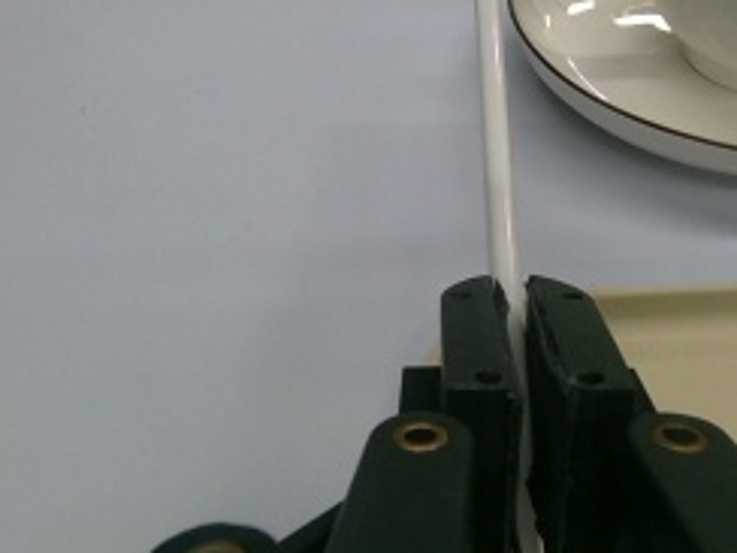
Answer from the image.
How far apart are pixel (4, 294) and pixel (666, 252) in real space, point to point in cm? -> Around 21.1cm
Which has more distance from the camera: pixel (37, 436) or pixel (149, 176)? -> Pixel (149, 176)
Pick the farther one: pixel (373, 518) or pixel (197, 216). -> Pixel (197, 216)
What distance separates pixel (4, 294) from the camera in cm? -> Around 21.2cm
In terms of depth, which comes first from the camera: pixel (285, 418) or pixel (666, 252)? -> Pixel (285, 418)
